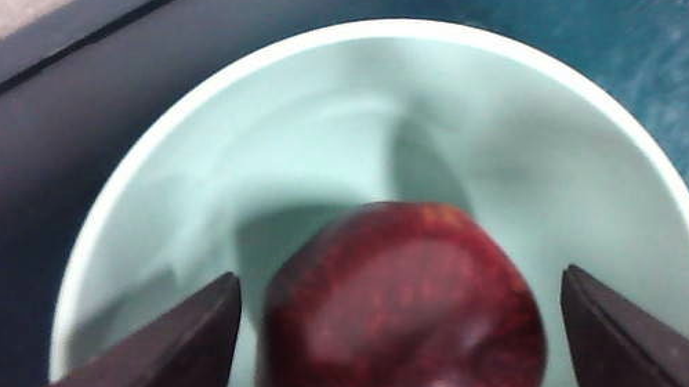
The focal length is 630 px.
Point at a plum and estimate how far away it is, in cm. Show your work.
Pixel: (406, 350)
Edge pixels: (263, 334), (544, 334)
Apparent size = 544 - 263 = 281 px
Physical size ≈ 5.2 cm
Distance = focal length * physical size / apparent size = 630 * 5.2 / 281 = 11.7 cm
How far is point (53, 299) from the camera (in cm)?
15.9
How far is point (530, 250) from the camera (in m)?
0.167
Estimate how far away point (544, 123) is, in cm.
14.4
